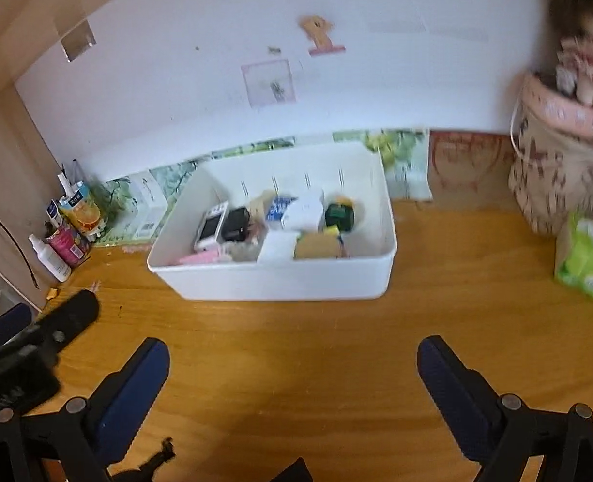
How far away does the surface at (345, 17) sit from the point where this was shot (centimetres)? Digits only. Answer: 31.5
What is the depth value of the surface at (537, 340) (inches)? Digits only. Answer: 10.1
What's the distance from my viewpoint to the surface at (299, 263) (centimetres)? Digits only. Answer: 30.7
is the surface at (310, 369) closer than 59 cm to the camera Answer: yes
